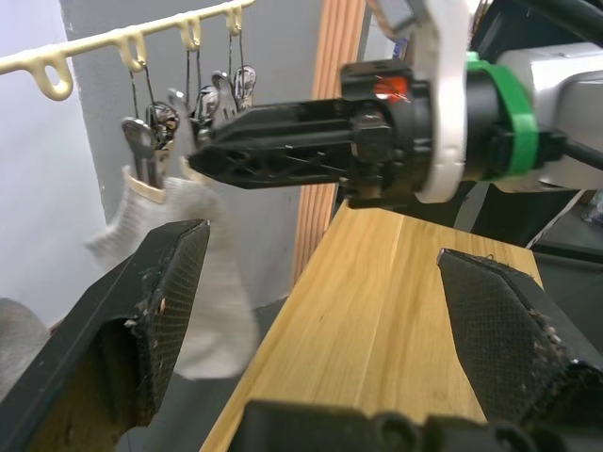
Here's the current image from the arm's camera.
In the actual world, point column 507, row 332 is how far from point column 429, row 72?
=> 94 mm
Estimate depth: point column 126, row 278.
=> 69 mm
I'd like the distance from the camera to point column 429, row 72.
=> 129 mm
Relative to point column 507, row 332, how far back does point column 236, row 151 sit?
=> 70 mm
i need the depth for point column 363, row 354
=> 360 mm
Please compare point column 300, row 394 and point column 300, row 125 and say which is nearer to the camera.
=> point column 300, row 125
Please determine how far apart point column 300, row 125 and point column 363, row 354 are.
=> 281 mm
